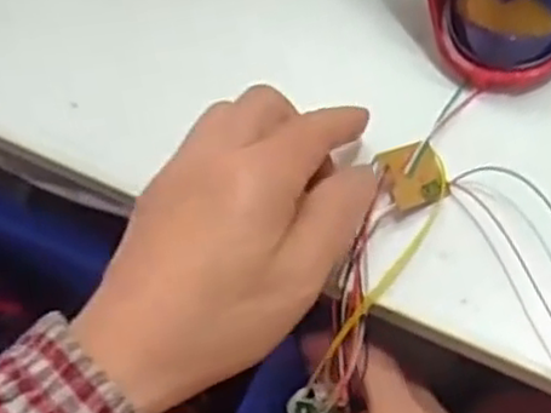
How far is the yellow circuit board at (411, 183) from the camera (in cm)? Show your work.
Opposite edges: (402, 145), (427, 205)
True span ≈ 2.6 cm
Span in pixels = √((427 - 402)² + (205 - 145)²) = 65 px
Focal length ≈ 830 px
Distance = focal length · true span / span in pixels = 830 · 2.6 / 65 = 33.2 cm
